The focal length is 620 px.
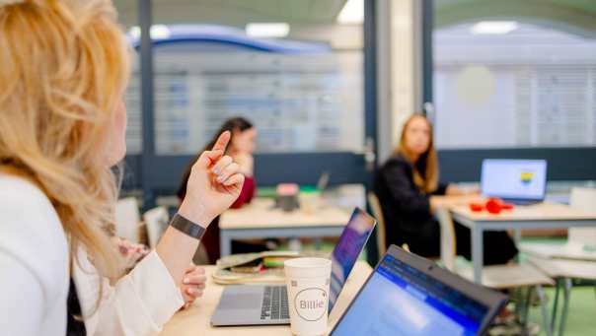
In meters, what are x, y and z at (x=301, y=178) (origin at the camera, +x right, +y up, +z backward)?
(0.03, -0.09, -5.18)

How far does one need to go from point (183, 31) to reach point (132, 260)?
3.82 metres

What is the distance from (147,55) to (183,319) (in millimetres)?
3987

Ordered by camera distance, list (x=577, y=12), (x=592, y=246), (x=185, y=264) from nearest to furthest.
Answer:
1. (x=185, y=264)
2. (x=592, y=246)
3. (x=577, y=12)

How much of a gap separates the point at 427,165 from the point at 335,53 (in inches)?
57.5

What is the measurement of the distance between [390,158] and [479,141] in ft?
4.21

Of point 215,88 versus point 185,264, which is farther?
point 215,88

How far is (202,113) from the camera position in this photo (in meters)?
5.30

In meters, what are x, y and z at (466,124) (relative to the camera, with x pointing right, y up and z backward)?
(1.39, 0.36, -5.12)

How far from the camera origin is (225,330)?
1.34 metres

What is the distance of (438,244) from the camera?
4.04 m

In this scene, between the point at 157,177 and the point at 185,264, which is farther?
the point at 157,177

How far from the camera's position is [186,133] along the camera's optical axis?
17.3 ft

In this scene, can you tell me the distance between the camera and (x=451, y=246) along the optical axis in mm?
3539

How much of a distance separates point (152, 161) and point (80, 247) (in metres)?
4.28

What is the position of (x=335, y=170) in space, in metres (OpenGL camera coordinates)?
(0.31, -0.02, -5.21)

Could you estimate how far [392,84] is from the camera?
5.10 metres

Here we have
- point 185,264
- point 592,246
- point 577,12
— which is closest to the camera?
point 185,264

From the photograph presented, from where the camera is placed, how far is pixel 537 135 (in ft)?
16.6

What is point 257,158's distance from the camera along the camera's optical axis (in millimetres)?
5168

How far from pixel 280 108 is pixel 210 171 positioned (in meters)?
4.11

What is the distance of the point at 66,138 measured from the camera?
0.81 metres

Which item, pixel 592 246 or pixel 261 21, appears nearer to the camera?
pixel 592 246
